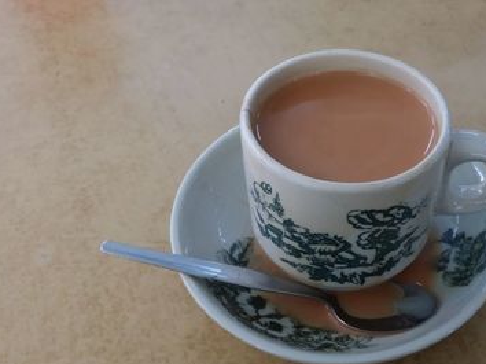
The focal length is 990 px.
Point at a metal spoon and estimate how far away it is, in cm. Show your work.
Location: (271, 283)
Edge pixels: (100, 247), (433, 313)
Size in the image = √((433 - 100)² + (313 - 247)²) = 339 px
Physical size ≈ 13.4 cm
Distance = focal length · physical size / size in the image = 990 · 13.4 / 339 = 39.1 cm
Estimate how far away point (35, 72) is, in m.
0.51
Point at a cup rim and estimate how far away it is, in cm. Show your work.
Location: (343, 184)
Edge pixels: (239, 118), (448, 129)
Size in the image = √((448 - 239)² + (129 - 118)²) = 209 px
Physical size ≈ 7.8 cm
Distance = focal length · physical size / size in the image = 990 · 7.8 / 209 = 36.9 cm
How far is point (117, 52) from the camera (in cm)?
52.1
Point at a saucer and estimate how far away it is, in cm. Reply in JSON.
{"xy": [288, 337], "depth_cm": 38.4}
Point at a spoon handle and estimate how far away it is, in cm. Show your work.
Location: (213, 269)
Edge pixels: (100, 245), (326, 297)
Size in the image = √((326 - 100)² + (297 - 245)²) = 232 px
Physical size ≈ 9.0 cm
Distance = focal length · physical size / size in the image = 990 · 9.0 / 232 = 38.4 cm
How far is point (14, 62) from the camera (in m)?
0.51
